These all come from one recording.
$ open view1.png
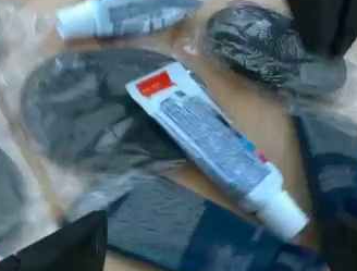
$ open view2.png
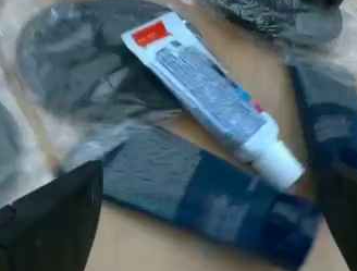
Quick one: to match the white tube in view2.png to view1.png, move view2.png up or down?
down

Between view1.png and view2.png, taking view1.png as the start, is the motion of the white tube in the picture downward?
no

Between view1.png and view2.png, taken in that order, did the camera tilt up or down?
down

